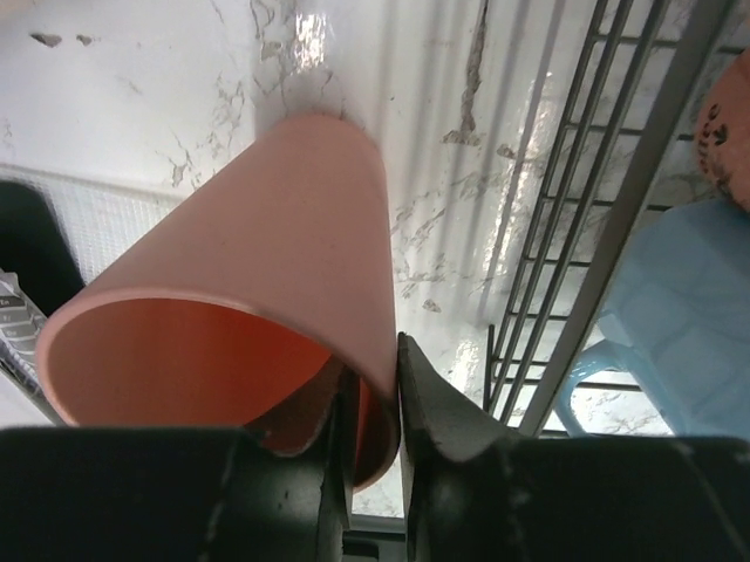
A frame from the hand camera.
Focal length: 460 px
### Within the frame, could more equal-width items be lined up side by side to the left of the dish rack seen at (701,53) than to its right?
yes

### Would it be wrong to say the light-blue mug seen at (673,322) is in the right half of the picture?
no

